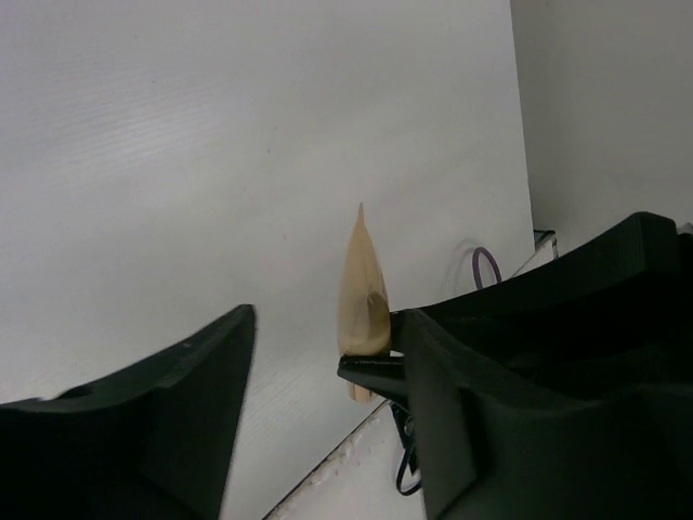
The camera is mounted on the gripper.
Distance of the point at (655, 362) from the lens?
approximately 103mm

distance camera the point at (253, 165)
approximately 310mm

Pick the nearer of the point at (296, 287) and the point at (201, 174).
the point at (201, 174)

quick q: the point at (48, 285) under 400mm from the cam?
yes

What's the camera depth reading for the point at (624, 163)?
approximately 559mm

